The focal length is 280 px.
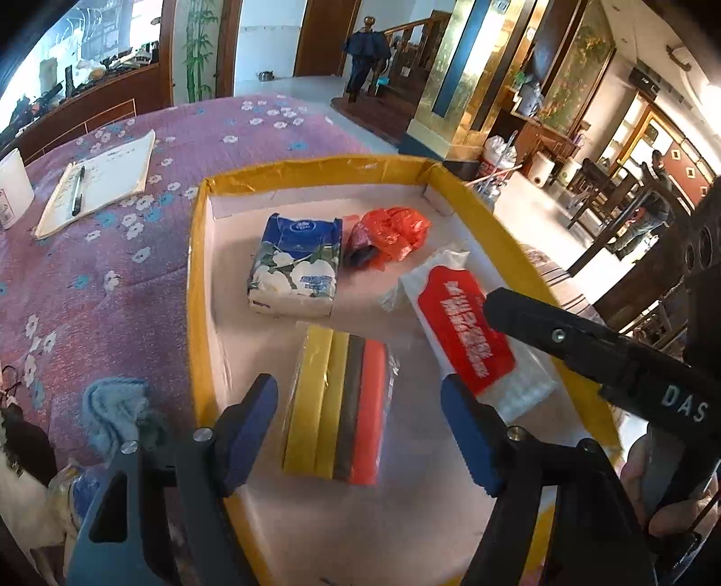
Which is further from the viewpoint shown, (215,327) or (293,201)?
(293,201)

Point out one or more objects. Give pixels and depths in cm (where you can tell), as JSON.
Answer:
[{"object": "white-and-red wet wipes pack", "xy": [468, 333], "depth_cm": 14.9}, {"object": "white cup", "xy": [13, 187]}, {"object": "pen", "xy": [77, 196]}, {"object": "blue tissue pack", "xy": [295, 266], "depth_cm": 16.4}, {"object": "crumpled orange bag", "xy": [391, 232], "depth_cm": 18.4}, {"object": "yellow-rimmed tray", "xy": [194, 289], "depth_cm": 13.1}]

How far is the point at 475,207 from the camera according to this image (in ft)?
0.740

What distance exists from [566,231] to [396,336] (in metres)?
2.999

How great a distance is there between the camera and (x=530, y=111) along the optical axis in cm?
156.1

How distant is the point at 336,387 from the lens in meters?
0.133

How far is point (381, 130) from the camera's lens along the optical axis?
2.138m

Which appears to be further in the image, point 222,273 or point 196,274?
point 222,273

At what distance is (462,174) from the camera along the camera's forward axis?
77.59 inches

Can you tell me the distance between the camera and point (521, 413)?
0.138 m

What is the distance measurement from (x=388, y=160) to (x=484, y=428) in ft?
0.788

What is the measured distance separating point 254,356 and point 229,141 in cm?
31.6

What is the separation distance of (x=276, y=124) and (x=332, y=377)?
0.402m

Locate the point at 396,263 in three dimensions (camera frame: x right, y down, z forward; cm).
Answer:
(2.8, -3.1, 21.2)

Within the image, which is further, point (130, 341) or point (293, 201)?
point (293, 201)

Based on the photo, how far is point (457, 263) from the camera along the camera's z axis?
158mm

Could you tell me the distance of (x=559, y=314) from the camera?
3.43 inches

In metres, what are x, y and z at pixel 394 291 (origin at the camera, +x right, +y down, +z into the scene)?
(0.022, -0.008, 0.179)
